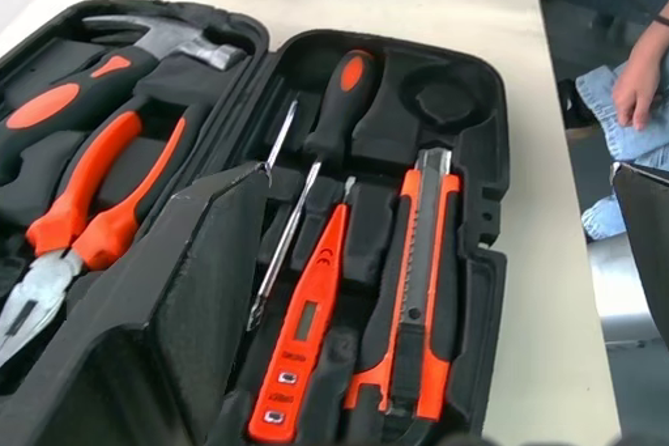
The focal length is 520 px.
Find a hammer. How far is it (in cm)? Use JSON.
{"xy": [166, 35], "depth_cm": 32.6}
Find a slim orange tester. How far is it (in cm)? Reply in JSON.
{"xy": [303, 323], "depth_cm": 20.8}
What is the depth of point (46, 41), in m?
0.314
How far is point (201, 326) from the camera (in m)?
0.069
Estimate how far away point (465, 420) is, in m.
0.188
